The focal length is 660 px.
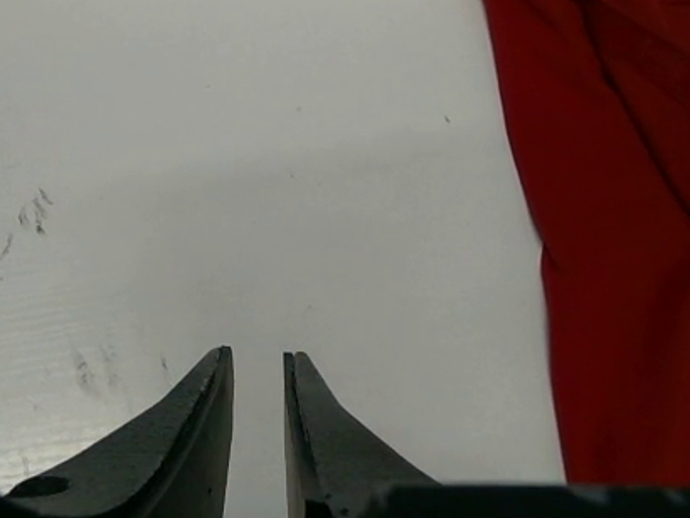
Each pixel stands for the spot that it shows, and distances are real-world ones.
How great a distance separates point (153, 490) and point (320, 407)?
40 millimetres

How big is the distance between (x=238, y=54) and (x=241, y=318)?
164mm

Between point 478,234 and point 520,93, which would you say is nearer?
point 478,234

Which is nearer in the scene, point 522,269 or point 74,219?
point 74,219

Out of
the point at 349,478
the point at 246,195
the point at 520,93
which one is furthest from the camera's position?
the point at 520,93

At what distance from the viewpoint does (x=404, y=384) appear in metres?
0.343

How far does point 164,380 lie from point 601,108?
0.314m

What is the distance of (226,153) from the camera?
0.368 meters

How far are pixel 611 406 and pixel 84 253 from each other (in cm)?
28.6

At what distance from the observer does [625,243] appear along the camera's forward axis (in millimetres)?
393

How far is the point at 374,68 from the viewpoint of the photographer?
1.360ft

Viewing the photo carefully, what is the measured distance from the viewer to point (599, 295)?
14.85 inches

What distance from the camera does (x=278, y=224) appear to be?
14.17 inches

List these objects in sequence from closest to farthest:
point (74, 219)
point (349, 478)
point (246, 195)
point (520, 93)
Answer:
1. point (349, 478)
2. point (74, 219)
3. point (246, 195)
4. point (520, 93)

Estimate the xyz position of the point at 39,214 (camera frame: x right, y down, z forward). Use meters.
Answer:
(-0.158, -0.023, 0.328)

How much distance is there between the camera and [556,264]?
0.383 m

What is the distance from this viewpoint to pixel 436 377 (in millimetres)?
349

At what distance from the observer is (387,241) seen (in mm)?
372

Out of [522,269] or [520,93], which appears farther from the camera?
[520,93]

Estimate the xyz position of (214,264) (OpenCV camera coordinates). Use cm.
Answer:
(-6.9, 0.3, 34.2)

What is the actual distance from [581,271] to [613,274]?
0.018 meters

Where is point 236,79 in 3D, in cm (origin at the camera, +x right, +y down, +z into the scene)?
(-6.4, -10.5, 38.7)

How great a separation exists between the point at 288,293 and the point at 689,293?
0.225 meters
